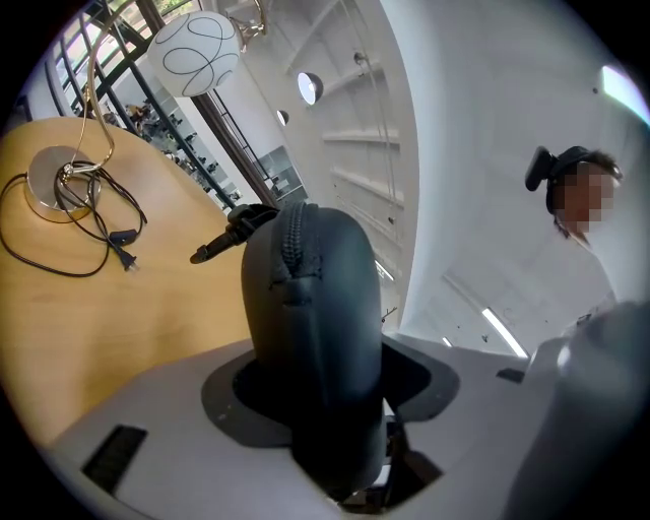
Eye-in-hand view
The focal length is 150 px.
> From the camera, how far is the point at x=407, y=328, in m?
4.98
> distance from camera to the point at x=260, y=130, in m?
4.22
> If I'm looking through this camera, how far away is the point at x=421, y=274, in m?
2.68
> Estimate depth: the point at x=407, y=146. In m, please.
1.06
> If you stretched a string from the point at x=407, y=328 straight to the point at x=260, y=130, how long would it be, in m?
8.90
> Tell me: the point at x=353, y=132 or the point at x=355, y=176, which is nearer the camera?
point at x=353, y=132
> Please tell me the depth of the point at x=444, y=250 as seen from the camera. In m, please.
2.47
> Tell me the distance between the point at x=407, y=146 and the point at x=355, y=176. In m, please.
3.85
